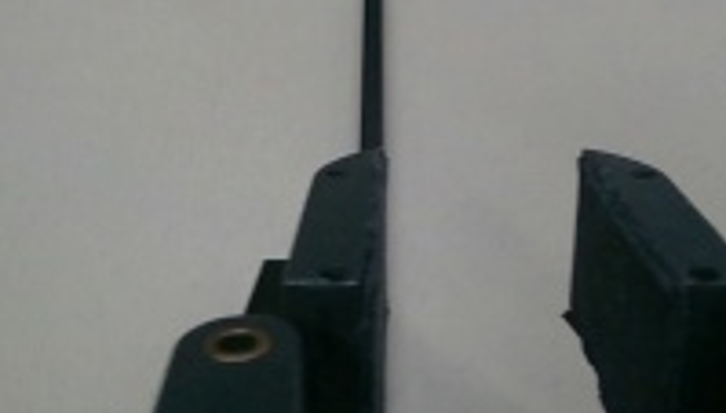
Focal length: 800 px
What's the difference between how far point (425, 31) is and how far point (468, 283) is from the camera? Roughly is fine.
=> 42 mm
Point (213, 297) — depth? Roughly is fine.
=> 157 mm
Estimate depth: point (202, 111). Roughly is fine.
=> 185 mm
